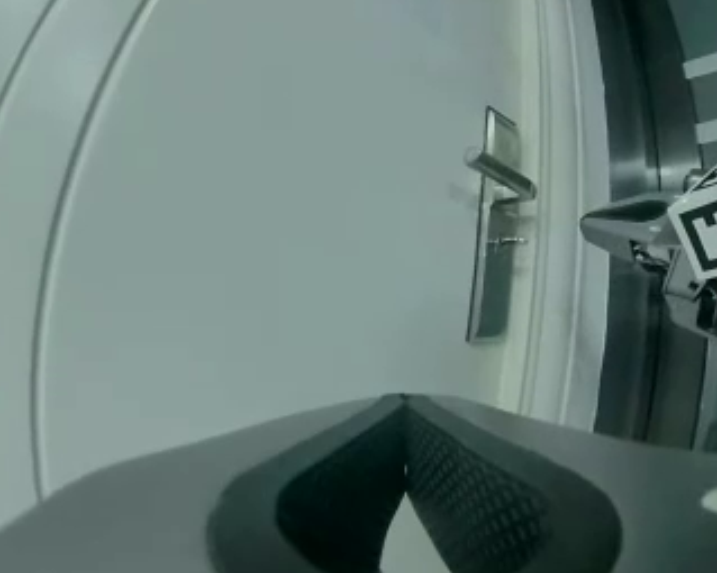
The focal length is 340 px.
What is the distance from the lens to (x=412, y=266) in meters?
0.371

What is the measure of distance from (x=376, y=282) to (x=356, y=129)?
0.161m

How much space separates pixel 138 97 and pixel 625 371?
2.665ft

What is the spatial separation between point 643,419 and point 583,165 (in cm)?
51.9

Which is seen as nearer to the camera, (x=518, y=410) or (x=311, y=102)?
(x=311, y=102)

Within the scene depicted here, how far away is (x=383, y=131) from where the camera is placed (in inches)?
13.47

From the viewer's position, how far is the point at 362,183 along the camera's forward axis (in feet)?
1.104

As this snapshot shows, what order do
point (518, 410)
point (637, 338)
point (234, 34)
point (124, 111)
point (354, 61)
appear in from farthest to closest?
1. point (637, 338)
2. point (518, 410)
3. point (354, 61)
4. point (234, 34)
5. point (124, 111)

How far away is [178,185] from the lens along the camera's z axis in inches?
10.22

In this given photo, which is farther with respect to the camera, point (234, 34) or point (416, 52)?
point (416, 52)

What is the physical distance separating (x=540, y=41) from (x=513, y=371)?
1.824ft

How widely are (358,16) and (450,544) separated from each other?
1.460 feet

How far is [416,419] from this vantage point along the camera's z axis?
0.101 metres

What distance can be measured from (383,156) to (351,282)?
0.139 meters

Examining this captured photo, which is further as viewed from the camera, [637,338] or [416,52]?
[637,338]

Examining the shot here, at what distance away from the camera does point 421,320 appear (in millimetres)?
381

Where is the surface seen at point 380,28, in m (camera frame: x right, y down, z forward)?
(0.018, -0.302, 0.328)

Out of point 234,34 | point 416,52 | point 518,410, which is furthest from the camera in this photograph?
point 518,410

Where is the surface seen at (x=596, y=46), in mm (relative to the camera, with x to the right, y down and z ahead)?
(557, -562, 555)

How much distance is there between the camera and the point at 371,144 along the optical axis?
337 millimetres

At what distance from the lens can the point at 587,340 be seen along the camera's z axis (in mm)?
507

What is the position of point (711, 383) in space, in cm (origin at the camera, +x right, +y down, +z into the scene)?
(66.1, 22.1, 44.9)

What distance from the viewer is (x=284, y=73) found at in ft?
0.941
